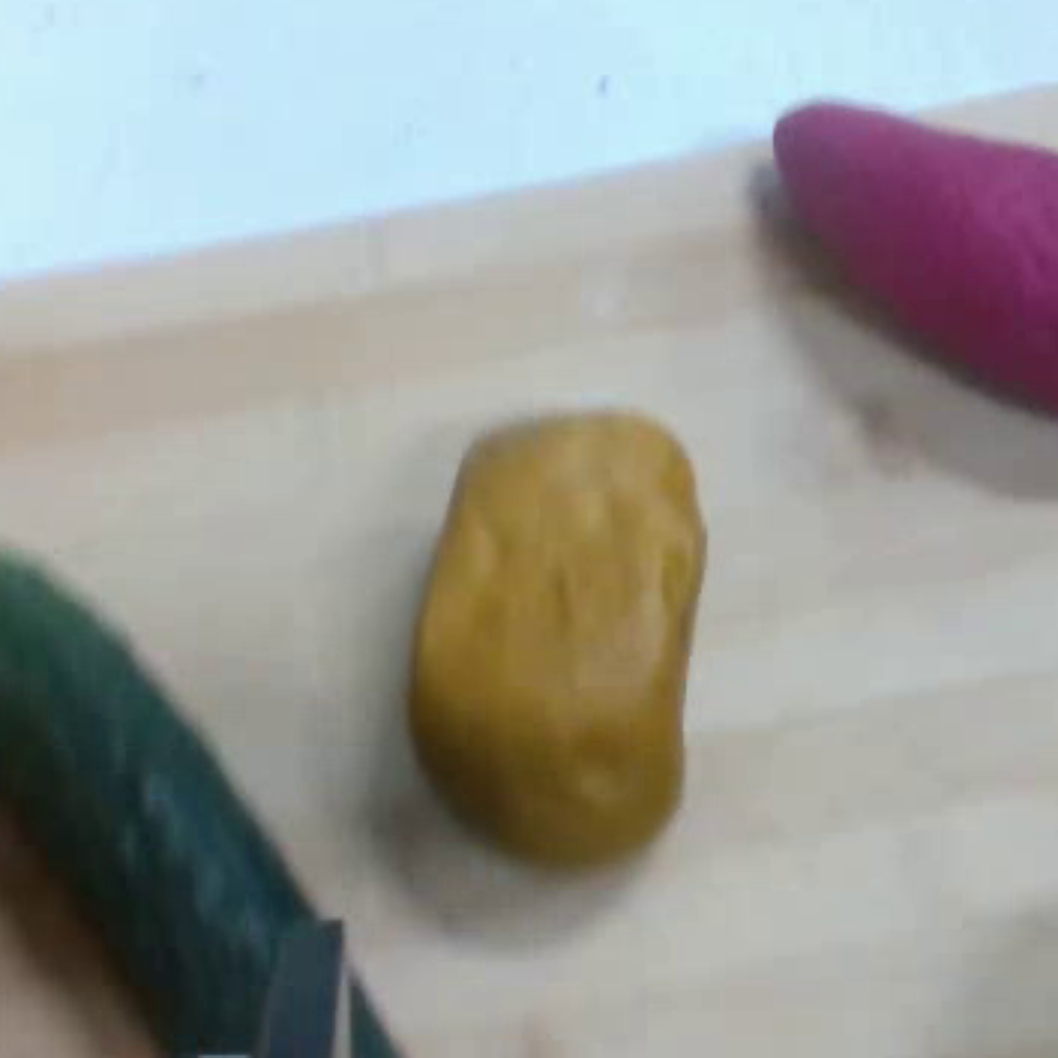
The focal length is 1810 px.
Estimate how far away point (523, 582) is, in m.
0.343
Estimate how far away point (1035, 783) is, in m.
0.373
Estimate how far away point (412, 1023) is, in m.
0.360
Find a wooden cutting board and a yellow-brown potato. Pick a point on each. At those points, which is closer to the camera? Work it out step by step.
Wooden cutting board: at (1047, 681), depth ≈ 38.1 cm
Yellow-brown potato: at (567, 567), depth ≈ 34.3 cm
Comparison: 34.3 < 38.1
Closer to the camera: yellow-brown potato
